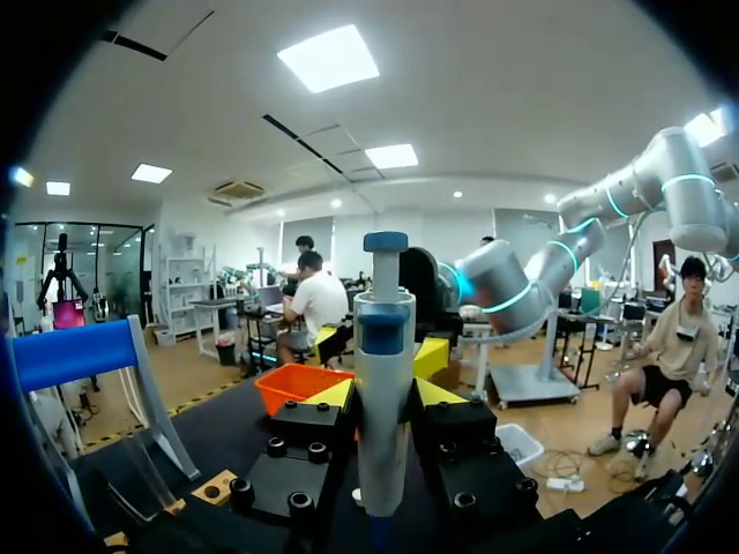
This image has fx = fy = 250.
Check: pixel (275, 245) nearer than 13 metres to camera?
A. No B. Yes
B
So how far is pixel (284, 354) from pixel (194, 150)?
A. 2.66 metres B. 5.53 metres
A
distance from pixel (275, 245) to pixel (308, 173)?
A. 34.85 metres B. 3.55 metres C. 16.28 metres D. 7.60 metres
B
